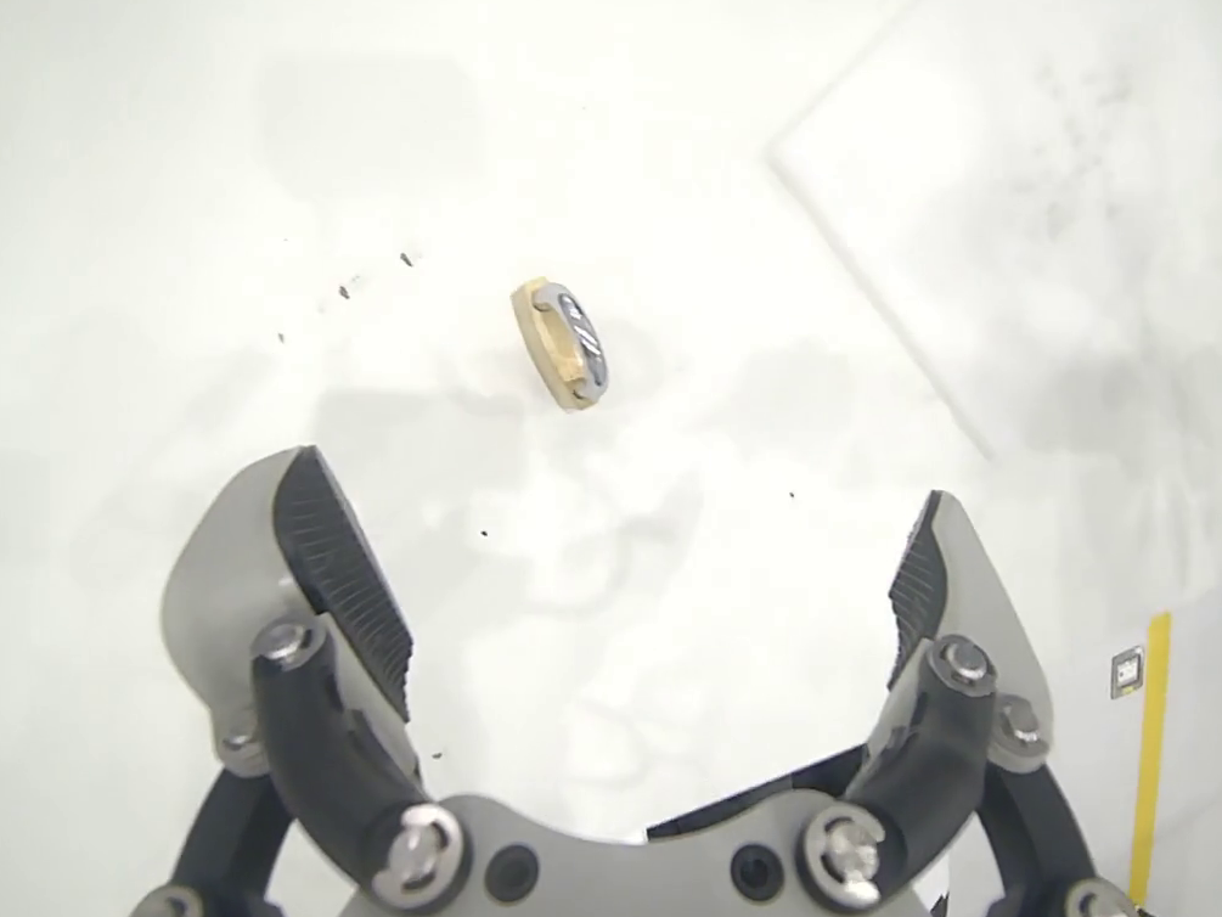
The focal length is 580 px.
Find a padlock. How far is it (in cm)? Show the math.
Pixel: (563, 346)
Endpoints: (531, 280), (593, 404)
Apparent size = sqrt((593 - 531)^2 + (404 - 280)^2) = 139 px
True size: about 4.8 cm
Distance = focal length * true size / apparent size = 580 * 4.8 / 139 = 20.0 cm
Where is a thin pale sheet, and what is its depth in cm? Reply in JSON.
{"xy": [1049, 170], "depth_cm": 29.0}
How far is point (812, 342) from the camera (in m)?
0.26
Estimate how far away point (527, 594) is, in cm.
23.6
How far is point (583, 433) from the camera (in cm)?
23.3
